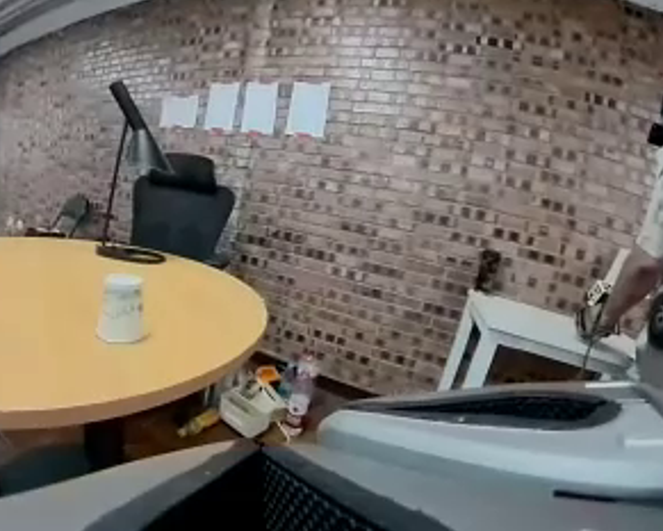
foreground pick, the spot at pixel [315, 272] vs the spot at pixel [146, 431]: the spot at pixel [146, 431]
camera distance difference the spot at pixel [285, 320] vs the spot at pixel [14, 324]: 5.2ft
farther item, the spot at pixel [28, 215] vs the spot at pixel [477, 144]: the spot at pixel [28, 215]
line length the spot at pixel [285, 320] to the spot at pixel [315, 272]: 1.1ft
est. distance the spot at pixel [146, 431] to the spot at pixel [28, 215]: 9.8ft
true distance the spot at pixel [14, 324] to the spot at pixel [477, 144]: 6.1ft
